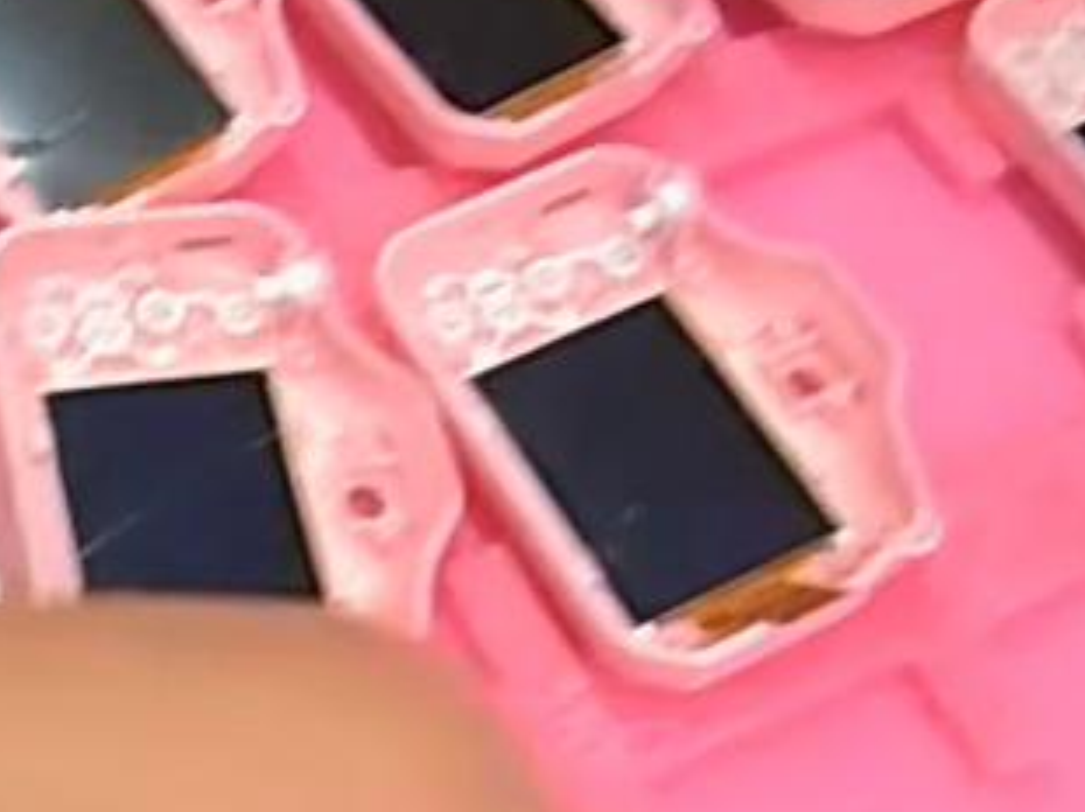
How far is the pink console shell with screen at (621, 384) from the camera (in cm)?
30.5
